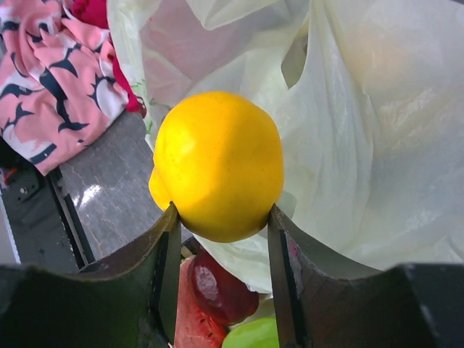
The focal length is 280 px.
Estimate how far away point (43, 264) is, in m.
0.481
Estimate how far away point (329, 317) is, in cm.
5.9
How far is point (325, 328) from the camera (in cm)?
6.3
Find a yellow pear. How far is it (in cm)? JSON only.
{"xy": [217, 163], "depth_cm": 11.9}
